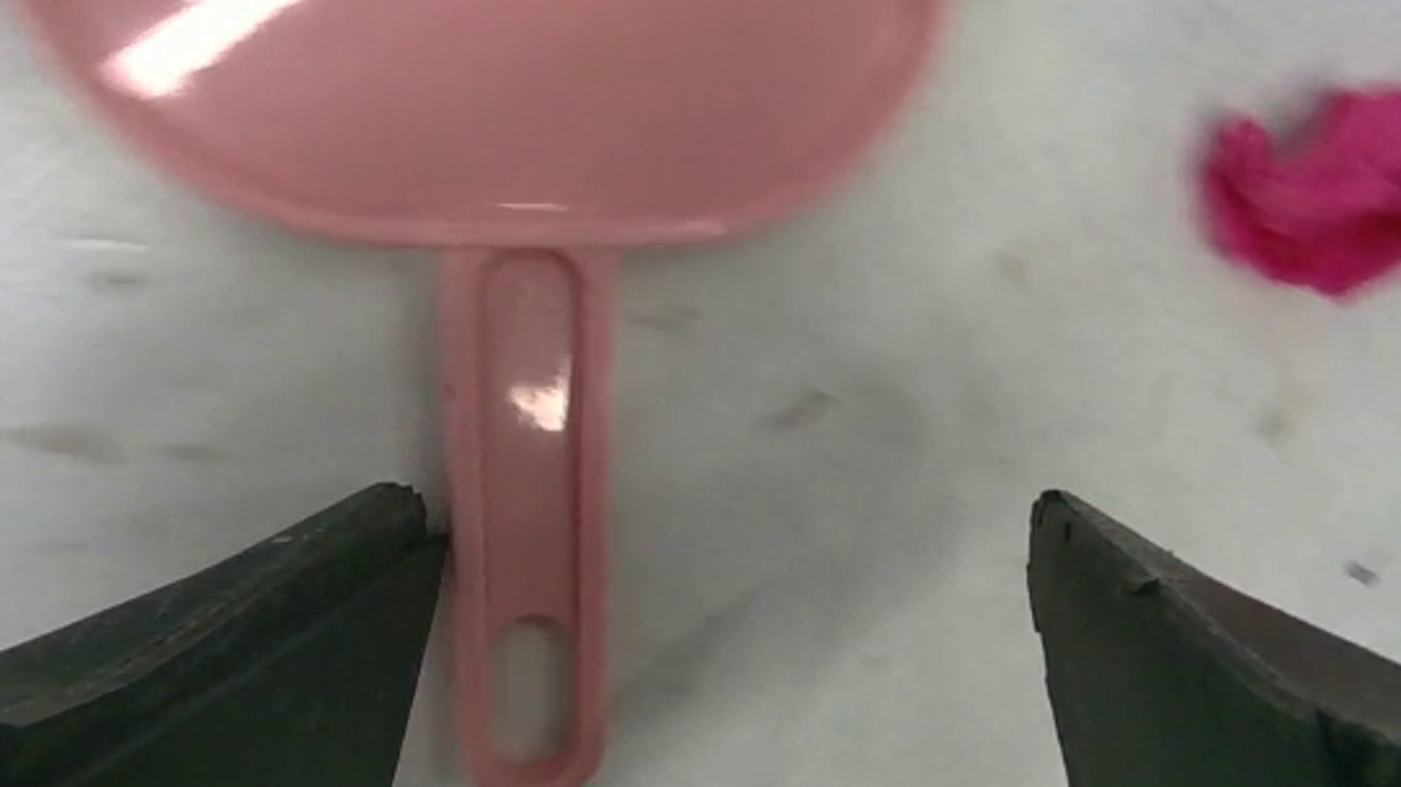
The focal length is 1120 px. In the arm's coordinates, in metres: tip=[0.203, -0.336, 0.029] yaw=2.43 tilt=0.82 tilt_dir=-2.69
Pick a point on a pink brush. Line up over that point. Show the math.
Pink brush: pixel (499, 1)
Going straight down, the gripper lands at: (682, 479)
Offset right in the image ≈ -0.026 m
Offset up in the image ≈ 0.065 m
Image right, in the arm's axes = (cos(yaw), sin(yaw)) = (cos(2.43), sin(2.43)) = (-0.757, 0.653)
Image up, in the arm's axes = (-sin(yaw), cos(yaw)) = (-0.653, -0.757)
Move = offset right × image right + offset up × image up = -0.026 × (-0.757, 0.653) + 0.065 × (-0.653, -0.757) = (-0.023, -0.066) m
New position = tip + move = (0.203, -0.336) + (-0.023, -0.066) = (0.180, -0.402) m
Length of the move = √((-0.023)² + (-0.066)²) = 0.070 m
Lined up to begin with (within 0.02 m)? 0.070 ≥ 0.02, so no
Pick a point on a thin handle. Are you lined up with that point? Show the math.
Thin handle: pixel (530, 298)
Going straight down, the gripper lands at: (682, 479)
Offset right in the image ≈ -0.023 m
Offset up in the image ≈ 0.028 m
Image right, in the arm's axes = (cos(yaw), sin(yaw)) = (cos(2.43), sin(2.43)) = (-0.757, 0.653)
Image up, in the arm's axes = (-sin(yaw), cos(yaw)) = (-0.653, -0.757)
Move = offset right × image right + offset up × image up = -0.023 × (-0.757, 0.653) + 0.028 × (-0.653, -0.757) = (-0.001, -0.036) m
New position = tip + move = (0.203, -0.336) + (-0.001, -0.036) = (0.202, -0.372) m
Length of the move = √((-0.001)² + (-0.036)²) = 0.036 m
Lined up (within 0.02 m)? 0.036 ≥ 0.02, so no
